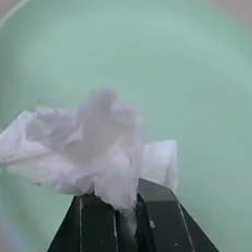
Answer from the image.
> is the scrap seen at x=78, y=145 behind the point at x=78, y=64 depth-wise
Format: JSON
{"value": false}
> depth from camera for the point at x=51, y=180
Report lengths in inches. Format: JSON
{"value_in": 3.3}
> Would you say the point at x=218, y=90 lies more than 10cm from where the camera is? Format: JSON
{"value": true}
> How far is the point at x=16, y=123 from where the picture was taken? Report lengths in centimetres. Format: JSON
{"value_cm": 9.0}
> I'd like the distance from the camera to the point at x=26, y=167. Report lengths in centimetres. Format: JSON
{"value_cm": 8.7}
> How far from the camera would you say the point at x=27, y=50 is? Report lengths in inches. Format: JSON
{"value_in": 8.4}
